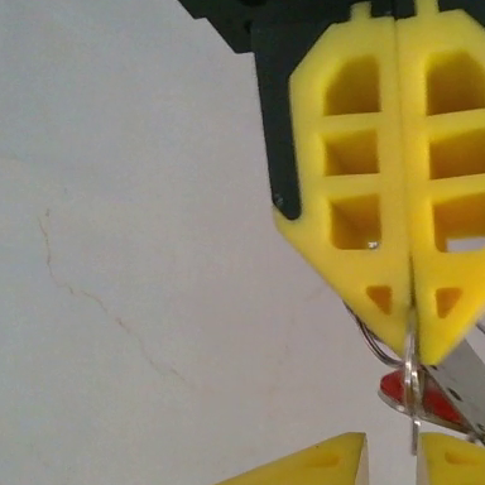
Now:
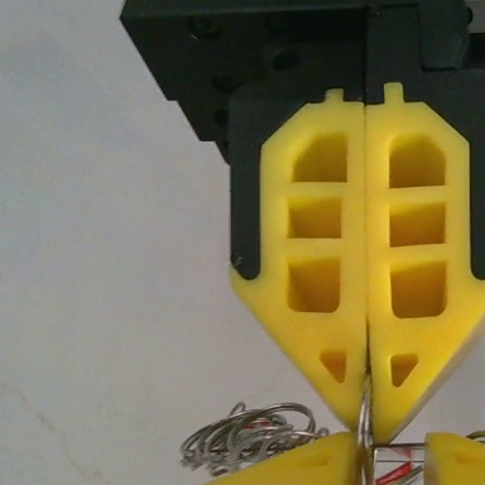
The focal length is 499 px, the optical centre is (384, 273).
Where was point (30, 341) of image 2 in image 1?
[100, 251]
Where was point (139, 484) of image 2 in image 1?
[210, 380]
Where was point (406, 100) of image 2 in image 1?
moved
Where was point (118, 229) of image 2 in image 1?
[164, 136]
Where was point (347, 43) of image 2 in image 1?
moved
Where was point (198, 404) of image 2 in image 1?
[257, 307]
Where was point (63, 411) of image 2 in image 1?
[136, 315]
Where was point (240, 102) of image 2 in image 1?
moved
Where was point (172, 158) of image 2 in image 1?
[209, 56]
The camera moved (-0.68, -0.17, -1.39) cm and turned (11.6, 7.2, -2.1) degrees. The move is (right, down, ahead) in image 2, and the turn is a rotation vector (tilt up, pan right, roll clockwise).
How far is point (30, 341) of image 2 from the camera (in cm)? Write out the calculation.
In image 1: (100, 251)
Lens distortion: small
Without the rotation = (100, 251) rotated by (-11.6, -7.2, 2.1) degrees = (6, 343)
Disparity in x = 6 - 30 = -24 px
Pixels from centre = 6 - 384 = -378 px
Depth = (focal length × move right - pixels from centre × move ahead) / disparity = (499 × (-0.68) - (-378) × (-1.39)) / (-24) = (-339.32 - 525.42) / (-24) = -864.74 / (-24) = 36.0 cm
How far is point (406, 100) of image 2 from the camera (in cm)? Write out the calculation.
In image 1: it moved, so can't triangulate
Estimated depth ≈ 9.4 cm
